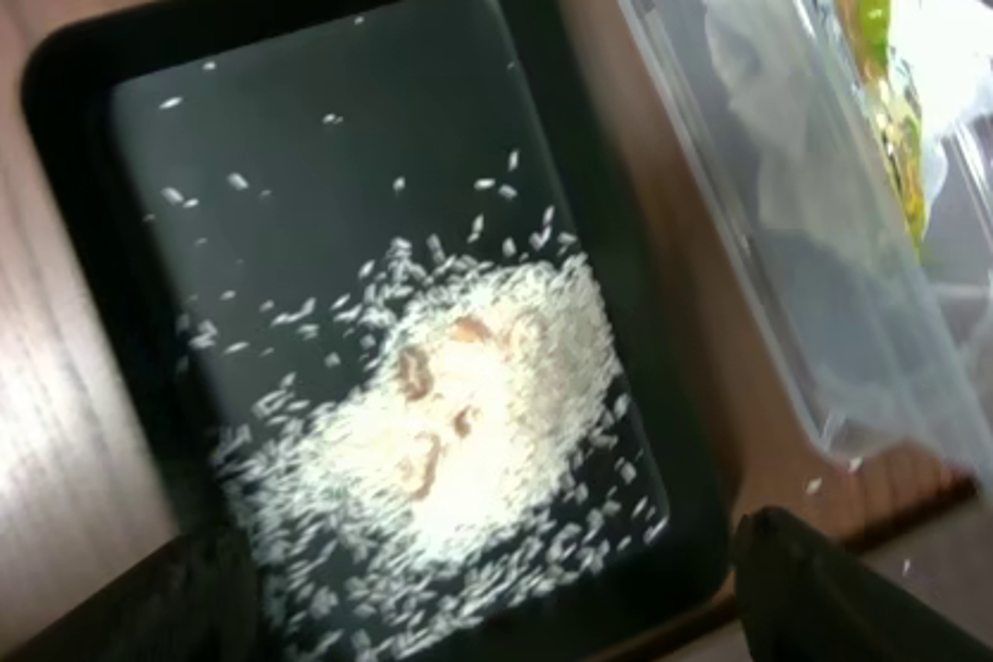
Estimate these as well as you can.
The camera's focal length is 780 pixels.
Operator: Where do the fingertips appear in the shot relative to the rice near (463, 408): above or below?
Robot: Below.
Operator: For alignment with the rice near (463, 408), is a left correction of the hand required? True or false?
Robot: True.
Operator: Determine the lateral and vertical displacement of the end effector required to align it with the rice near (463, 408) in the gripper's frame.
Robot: 10 millimetres left, 107 millimetres down.
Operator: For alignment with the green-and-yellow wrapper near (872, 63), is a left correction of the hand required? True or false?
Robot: False.
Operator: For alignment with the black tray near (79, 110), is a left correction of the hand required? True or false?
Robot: True.
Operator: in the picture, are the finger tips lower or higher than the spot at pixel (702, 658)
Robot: Higher.
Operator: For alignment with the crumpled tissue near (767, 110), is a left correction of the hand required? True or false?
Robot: False.
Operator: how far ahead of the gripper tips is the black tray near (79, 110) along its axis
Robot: 208 millimetres.
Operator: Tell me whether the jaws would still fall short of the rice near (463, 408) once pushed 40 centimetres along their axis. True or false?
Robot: False.
